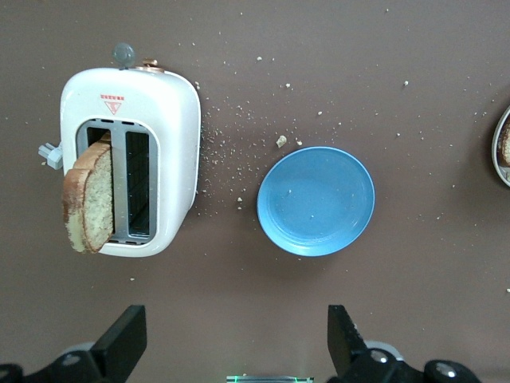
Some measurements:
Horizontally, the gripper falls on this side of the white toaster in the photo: right
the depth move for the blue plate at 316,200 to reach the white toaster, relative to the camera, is closer
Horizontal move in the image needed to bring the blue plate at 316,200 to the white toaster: left.
